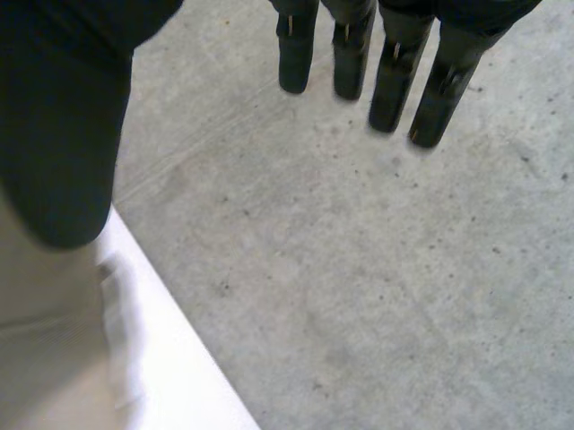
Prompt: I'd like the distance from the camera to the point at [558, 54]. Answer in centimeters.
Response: 53.6 centimeters

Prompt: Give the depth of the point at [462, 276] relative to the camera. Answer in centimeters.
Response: 52.4 centimeters

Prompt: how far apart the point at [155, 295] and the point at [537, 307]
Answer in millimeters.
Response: 558 millimeters

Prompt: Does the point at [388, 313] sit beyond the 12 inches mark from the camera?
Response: yes

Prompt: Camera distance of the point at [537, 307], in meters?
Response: 0.515 meters

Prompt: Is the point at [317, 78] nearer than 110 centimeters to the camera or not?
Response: yes

